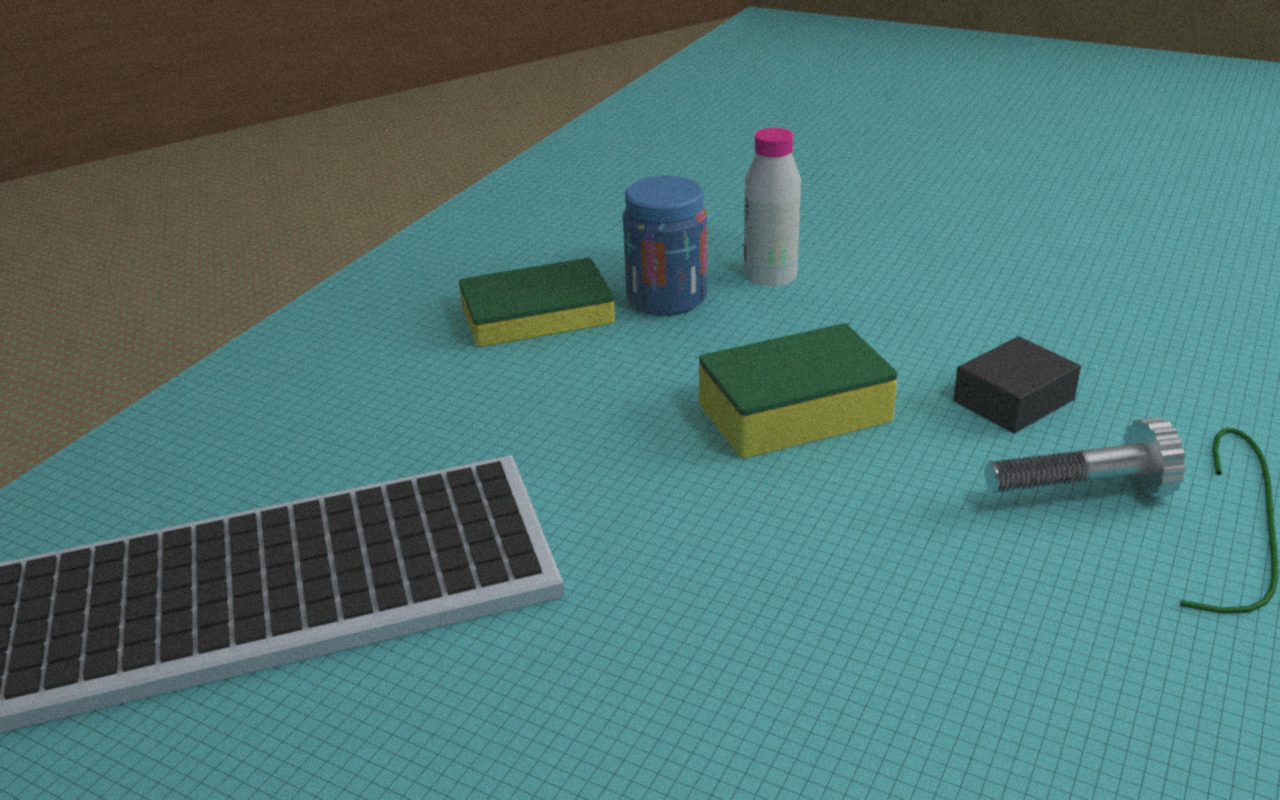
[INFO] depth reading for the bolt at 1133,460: 0.72 meters.
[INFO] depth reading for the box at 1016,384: 0.80 meters.
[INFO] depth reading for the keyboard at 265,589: 0.68 meters.
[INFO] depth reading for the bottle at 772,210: 0.95 meters.
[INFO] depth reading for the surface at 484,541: 0.71 meters.
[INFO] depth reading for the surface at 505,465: 0.77 meters.
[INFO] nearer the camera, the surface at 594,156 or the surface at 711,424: The surface at 711,424.
